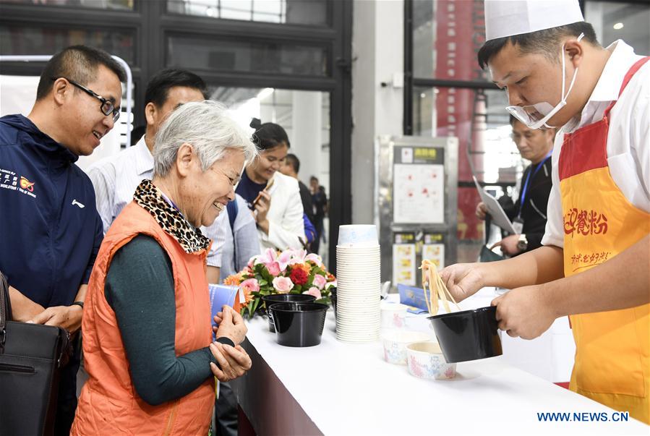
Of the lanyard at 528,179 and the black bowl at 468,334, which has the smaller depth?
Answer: black bowl
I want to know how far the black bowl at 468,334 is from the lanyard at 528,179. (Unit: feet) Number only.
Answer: 5.7
